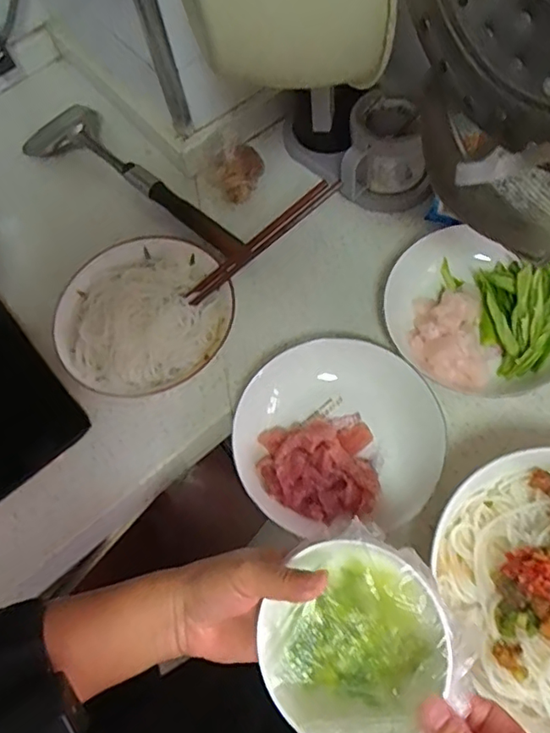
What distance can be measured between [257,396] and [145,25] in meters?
0.387

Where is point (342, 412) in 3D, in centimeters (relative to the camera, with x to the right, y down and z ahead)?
(6.4, 4.4, 52.5)

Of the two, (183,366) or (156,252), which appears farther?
(156,252)

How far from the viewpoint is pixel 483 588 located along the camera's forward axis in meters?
0.404

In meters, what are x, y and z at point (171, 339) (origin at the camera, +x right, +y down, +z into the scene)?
(-0.098, -0.025, 0.523)

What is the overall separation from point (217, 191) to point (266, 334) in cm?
21.0

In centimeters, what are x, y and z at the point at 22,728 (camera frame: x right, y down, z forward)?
(-12.7, 18.2, 27.9)

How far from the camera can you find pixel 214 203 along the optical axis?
2.227 ft

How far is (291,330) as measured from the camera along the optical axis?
22.55 inches

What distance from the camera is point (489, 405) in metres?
0.516

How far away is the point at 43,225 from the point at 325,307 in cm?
50.2

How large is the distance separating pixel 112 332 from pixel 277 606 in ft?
1.007

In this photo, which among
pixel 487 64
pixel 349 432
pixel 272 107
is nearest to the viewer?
pixel 487 64

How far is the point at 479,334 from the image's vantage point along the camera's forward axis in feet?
1.761

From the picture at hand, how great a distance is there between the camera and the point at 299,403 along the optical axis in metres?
0.528

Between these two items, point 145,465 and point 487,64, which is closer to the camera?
point 487,64

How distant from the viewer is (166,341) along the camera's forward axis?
1.716ft

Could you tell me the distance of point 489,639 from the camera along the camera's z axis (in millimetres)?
391

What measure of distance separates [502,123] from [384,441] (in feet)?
1.028

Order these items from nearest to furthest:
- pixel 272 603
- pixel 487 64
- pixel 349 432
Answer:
pixel 487 64
pixel 272 603
pixel 349 432

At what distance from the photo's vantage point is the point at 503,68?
23.0cm

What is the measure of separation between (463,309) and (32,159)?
0.605 m

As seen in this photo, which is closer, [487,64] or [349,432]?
[487,64]
